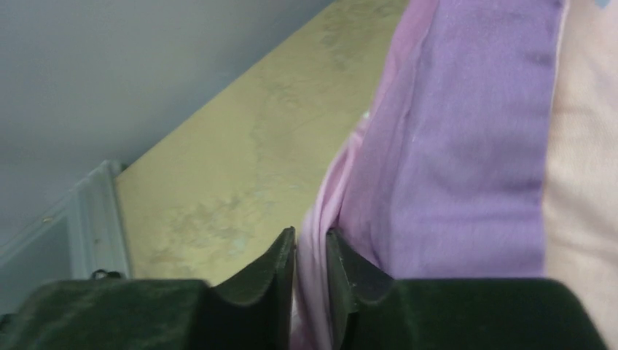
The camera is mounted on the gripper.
Query: Am I to the right of the pink fabric at <350, 183>, meaning I should slide left?
Result: No
Query: How far away along the pointing direction is the pink fabric at <350, 183> from the gripper fingertips?
Result: About 0.031m
